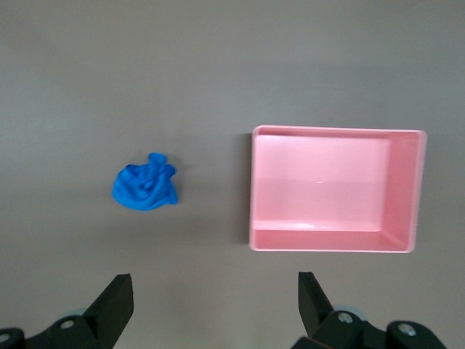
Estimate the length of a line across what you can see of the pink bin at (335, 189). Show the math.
True size ≈ 33.1 cm
Edge pixels: (252, 187), (419, 193)
Size in pixels = √((419 − 252)² + (193 − 187)²) = 167 px
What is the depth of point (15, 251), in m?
0.64
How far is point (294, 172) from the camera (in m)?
0.62
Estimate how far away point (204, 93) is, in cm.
60.2
